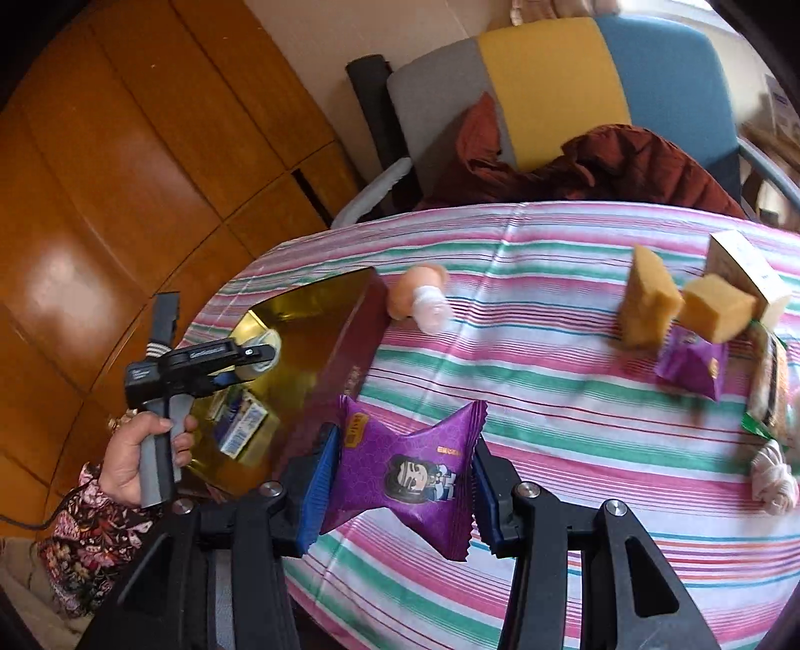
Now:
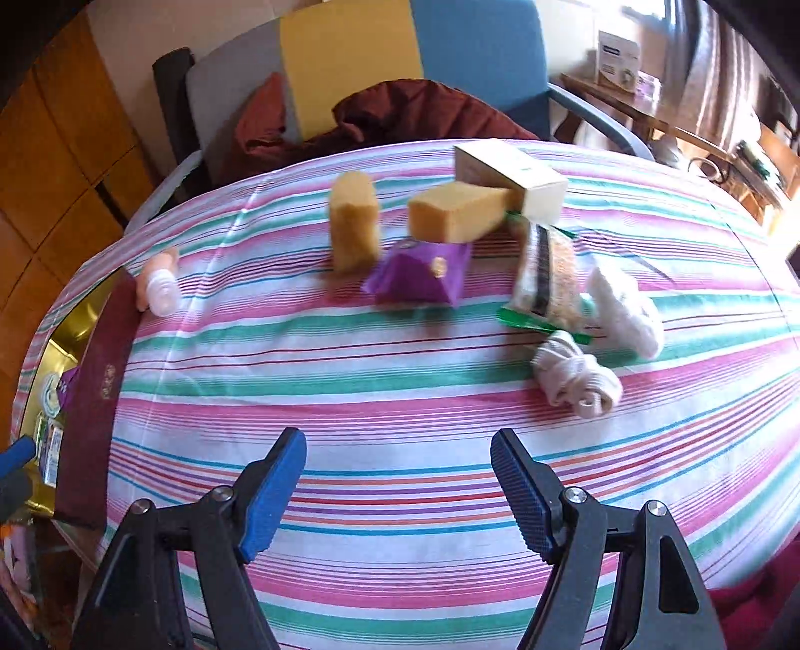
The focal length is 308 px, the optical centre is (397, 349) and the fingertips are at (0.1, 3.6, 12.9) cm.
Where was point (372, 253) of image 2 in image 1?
[660, 336]
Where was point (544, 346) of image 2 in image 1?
[763, 451]
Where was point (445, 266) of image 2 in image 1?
[717, 368]
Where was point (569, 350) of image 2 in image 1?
[777, 458]
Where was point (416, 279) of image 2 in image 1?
[694, 373]
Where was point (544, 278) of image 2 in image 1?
[772, 393]
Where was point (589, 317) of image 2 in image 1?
[788, 429]
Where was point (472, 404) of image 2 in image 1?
[709, 488]
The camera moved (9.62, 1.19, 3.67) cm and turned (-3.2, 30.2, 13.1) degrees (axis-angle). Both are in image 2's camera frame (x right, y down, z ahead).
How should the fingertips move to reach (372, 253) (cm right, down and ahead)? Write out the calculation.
In image 1: (660, 336)
Lens distortion: too large to triangulate
Depth ≈ 20.3 cm
Right of the camera ≈ -1.7 cm
Down from the camera ≈ -6.6 cm
From the fingertips = (right, down, depth) − fingertips = (-1.7, -6.6, 20.3) − (0.1, 3.6, 12.9) = (-1.8, -10.2, 7.4) cm
Between the fingers? no
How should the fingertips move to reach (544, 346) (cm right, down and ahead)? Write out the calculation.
In image 1: (763, 451)
Lens distortion: too large to triangulate
Depth ≈ 15.3 cm
Right of the camera ≈ 8.0 cm
Down from the camera ≈ -0.2 cm
From the fingertips = (right, down, depth) − fingertips = (8.0, -0.2, 15.3) − (0.1, 3.6, 12.9) = (7.9, -3.8, 2.4) cm
Between the fingers? no
